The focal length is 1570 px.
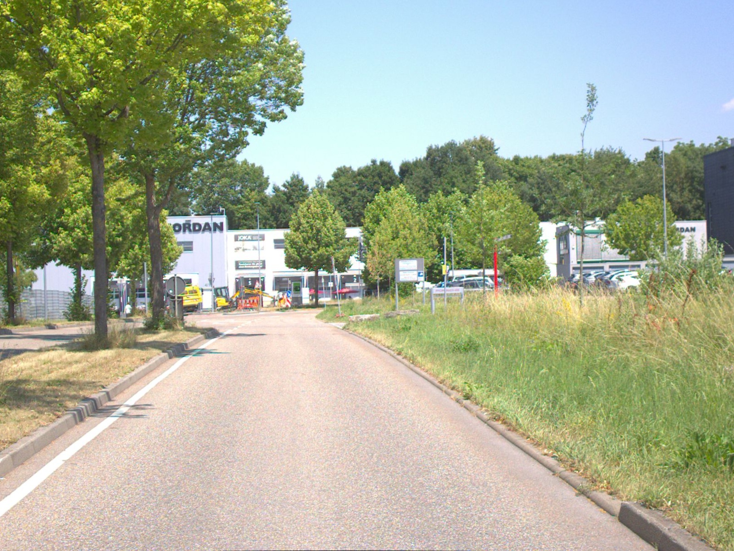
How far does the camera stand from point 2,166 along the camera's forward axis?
44252 mm

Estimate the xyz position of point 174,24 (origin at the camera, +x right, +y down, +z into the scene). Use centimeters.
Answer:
(-311, -402, 2532)

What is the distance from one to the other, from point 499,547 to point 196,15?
18.4 meters

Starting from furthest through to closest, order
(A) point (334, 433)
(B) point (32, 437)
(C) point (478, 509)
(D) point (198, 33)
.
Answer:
(D) point (198, 33)
(A) point (334, 433)
(B) point (32, 437)
(C) point (478, 509)

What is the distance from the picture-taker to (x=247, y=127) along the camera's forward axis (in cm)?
4235

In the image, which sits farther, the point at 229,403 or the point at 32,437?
the point at 229,403

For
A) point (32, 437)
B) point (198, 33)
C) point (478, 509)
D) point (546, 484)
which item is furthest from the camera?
point (198, 33)

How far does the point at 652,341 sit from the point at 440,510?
9261 millimetres

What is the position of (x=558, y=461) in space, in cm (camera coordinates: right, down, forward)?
(144, 139, 1188)

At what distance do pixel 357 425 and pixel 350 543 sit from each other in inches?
261

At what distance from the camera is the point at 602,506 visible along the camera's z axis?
9.81m

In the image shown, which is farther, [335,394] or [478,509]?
[335,394]

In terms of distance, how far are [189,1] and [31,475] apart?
15.0 meters

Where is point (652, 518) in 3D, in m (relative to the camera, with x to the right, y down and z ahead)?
(1.56, 1.32, 8.62)

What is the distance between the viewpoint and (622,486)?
10028mm

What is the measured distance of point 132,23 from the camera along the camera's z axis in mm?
24914

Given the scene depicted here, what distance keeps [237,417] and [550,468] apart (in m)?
5.13

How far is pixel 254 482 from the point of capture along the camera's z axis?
11093 mm

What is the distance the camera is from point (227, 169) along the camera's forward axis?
4037cm

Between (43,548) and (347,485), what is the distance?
2901 millimetres

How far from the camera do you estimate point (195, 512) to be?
9.74 metres

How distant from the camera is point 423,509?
9795 millimetres
